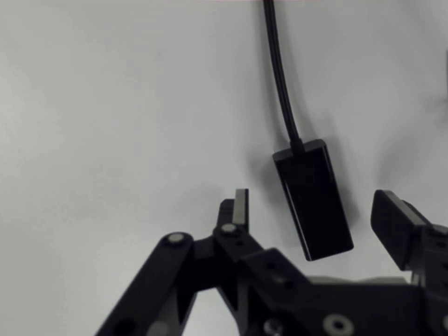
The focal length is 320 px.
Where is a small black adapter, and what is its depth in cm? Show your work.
Location: (304, 167)
Opposite edges: (289, 208), (338, 193)
Apparent size = sqrt((338 - 289)^2 + (208 - 193)^2) = 51 px
Real size ≈ 2.6 cm
Depth = focal length * real size / apparent size = 320 * 2.6 / 51 = 16.3 cm
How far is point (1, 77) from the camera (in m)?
0.160
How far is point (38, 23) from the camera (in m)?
0.153
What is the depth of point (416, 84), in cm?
16.0
